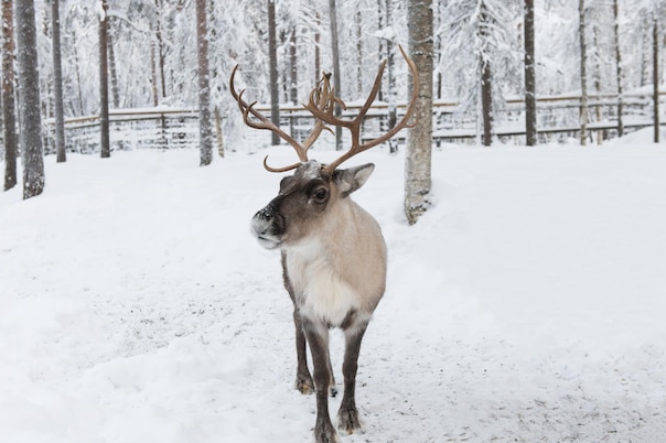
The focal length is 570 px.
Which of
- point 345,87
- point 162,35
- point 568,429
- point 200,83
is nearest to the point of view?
point 568,429

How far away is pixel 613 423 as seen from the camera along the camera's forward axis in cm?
427

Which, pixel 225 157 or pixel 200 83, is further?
pixel 225 157

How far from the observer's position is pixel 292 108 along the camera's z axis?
79.6 ft

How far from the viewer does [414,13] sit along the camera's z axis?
8637 mm

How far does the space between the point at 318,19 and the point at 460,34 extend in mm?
11233

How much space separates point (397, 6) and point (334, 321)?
682 inches

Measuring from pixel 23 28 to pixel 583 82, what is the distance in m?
18.7

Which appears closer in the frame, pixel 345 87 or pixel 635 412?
pixel 635 412

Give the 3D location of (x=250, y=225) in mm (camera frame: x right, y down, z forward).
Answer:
(-540, 25, 3725)

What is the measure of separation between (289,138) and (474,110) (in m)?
16.1

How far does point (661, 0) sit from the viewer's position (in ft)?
60.3

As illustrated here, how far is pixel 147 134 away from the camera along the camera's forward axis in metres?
24.5

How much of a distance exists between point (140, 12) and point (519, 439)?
81.4ft

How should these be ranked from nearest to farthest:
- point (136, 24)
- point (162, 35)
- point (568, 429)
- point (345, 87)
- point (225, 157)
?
point (568, 429)
point (225, 157)
point (136, 24)
point (162, 35)
point (345, 87)

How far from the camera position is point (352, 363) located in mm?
4422

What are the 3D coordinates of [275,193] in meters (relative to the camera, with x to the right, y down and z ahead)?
(-1.16, -0.56, 11.33)

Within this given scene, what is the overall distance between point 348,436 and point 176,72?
2152cm

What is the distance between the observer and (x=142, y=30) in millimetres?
24197

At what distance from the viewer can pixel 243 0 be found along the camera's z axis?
70.2 ft

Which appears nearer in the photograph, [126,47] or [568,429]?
[568,429]

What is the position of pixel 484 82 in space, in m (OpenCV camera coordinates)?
(4.91, -4.51, 18.31)

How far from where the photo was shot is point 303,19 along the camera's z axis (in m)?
25.5
